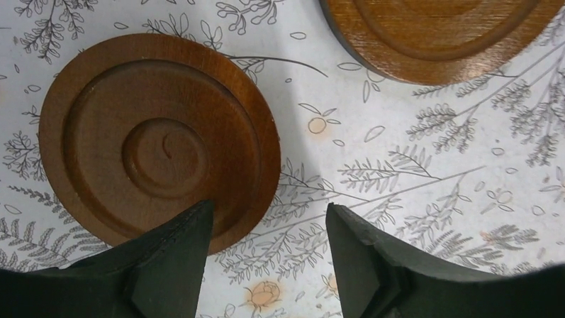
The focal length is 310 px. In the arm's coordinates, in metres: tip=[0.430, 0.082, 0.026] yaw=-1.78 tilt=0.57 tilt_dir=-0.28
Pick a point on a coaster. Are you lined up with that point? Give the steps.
Coaster: pixel (160, 142)
Where the gripper would land: (269, 205)
Offset right in the picture ≈ -0.052 m
Offset up in the picture ≈ 0.033 m
Picture right, in the arm's axes = (cos(yaw), sin(yaw)) = (cos(-1.78), sin(-1.78)) = (-0.208, -0.978)
Picture up, in the arm's axes = (-sin(yaw), cos(yaw)) = (0.978, -0.208)
Move = offset right * picture right + offset up * picture up = -0.052 * (-0.208, -0.978) + 0.033 * (0.978, -0.208) = (0.043, 0.044) m
Target = tip + move = (0.430, 0.082) + (0.043, 0.044) = (0.473, 0.126) m
Distance to move = sqrt(0.043^2 + 0.044^2) = 0.062 m
Lined up (within 0.02 m)? 0.062 >= 0.02, so no
